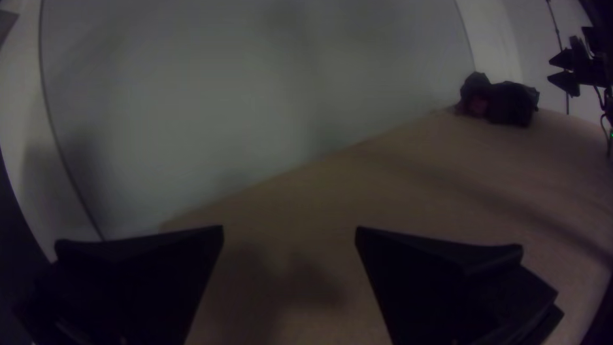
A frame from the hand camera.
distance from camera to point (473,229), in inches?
~7.9 in
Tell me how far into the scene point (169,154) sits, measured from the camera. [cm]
~56.4 cm
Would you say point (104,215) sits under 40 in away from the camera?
Yep
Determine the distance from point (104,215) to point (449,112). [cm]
~117.9 cm
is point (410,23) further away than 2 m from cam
Nope
